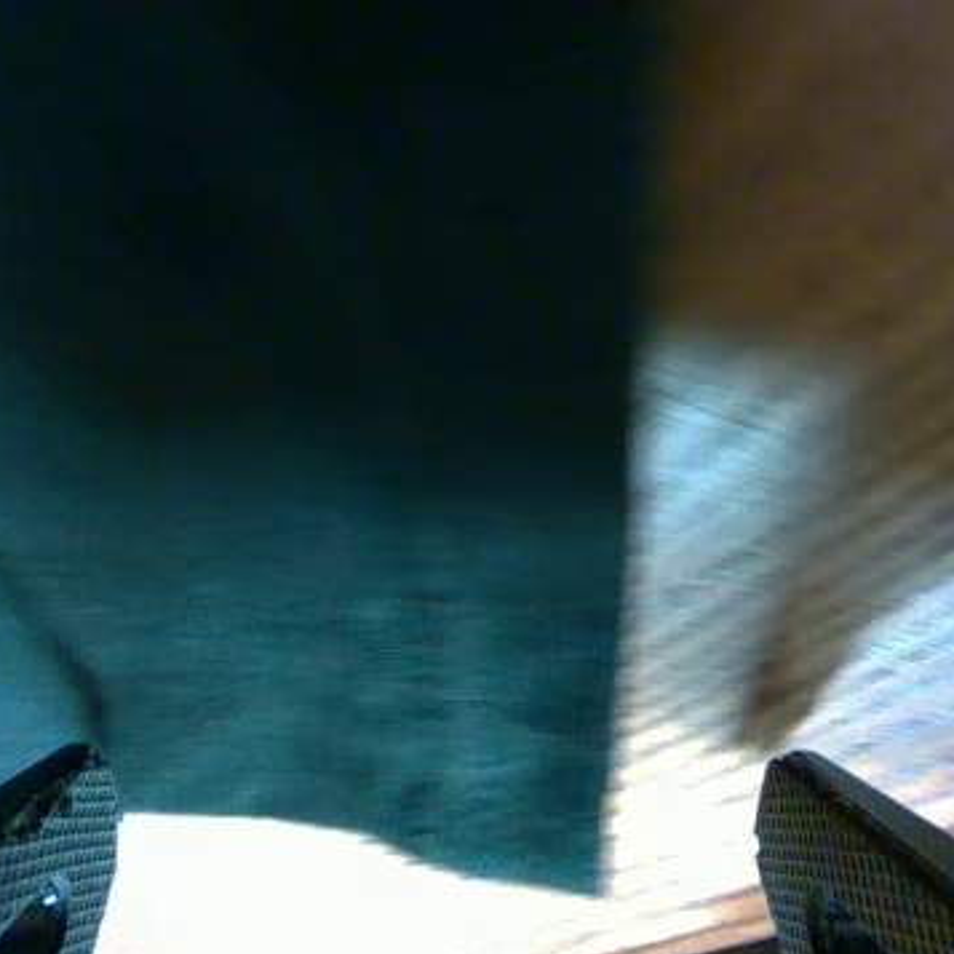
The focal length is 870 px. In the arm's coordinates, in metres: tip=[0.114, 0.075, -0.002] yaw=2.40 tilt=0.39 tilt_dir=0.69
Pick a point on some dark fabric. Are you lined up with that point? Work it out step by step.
Dark fabric: at (113, 303)
Where the gripper would land: (439, 719)
Error right in the picture ≈ -0.024 m
Error up in the picture ≈ 0.055 m
Picture right, in the arm's axes = (cos(yaw), sin(yaw)) = (cos(2.40), sin(2.40)) = (-0.737, 0.675)
Picture up, in the arm's axes = (-sin(yaw), cos(yaw)) = (-0.675, -0.737)
Move = error right * picture right + error up * picture up = -0.024 * (-0.737, 0.675) + 0.055 * (-0.675, -0.737) = (-0.019, -0.057) m
Goal = tip + move = (0.114, 0.075) + (-0.019, -0.057) = (0.095, 0.018) m
Distance to move = sqrt((-0.019)^2 + (-0.057)^2) = 0.060 m
Lined up (within 0.02 m)? 0.060 >= 0.02, so no
